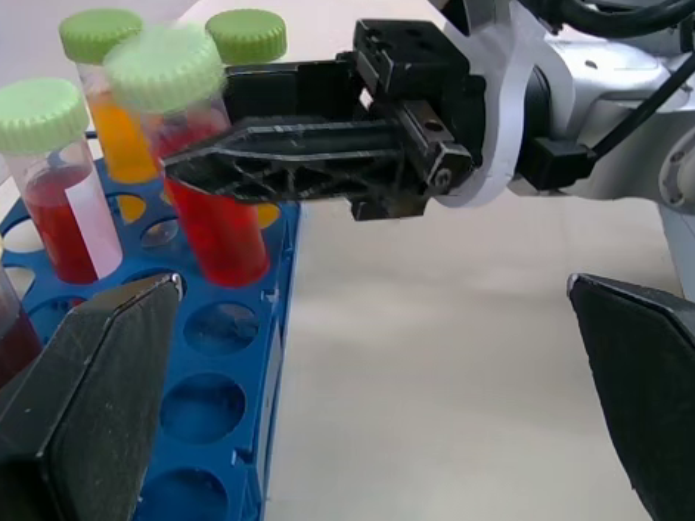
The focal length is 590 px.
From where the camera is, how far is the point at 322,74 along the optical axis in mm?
221

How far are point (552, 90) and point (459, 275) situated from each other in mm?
122

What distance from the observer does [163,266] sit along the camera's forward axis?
0.766 ft

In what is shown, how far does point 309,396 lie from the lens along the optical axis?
246mm

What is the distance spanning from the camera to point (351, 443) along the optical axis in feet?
0.756

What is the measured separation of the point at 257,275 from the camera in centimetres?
22.7

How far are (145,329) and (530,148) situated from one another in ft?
0.517

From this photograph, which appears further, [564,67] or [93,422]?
[564,67]

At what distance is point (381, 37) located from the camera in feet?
0.647

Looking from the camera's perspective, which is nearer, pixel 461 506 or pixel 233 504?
pixel 233 504

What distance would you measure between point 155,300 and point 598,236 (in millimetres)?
297

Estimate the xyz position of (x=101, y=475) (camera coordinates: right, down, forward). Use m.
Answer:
(-0.029, 0.026, 0.068)

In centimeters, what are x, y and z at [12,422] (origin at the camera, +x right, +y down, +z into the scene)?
(-3.5, 1.7, 6.0)

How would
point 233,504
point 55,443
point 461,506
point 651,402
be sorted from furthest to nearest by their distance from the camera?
point 461,506 > point 233,504 > point 651,402 > point 55,443

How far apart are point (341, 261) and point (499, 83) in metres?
0.147

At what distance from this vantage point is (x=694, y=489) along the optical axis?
7.1 cm

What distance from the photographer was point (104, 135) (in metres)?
0.258

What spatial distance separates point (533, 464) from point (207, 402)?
0.416ft

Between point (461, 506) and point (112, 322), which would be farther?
point (461, 506)

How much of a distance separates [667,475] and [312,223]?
26.5 cm

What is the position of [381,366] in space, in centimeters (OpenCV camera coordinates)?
(1.5, 4.7, 25.8)

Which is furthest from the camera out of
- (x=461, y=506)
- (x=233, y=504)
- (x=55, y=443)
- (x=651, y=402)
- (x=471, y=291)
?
(x=471, y=291)

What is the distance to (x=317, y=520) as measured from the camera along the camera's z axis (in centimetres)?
20.8
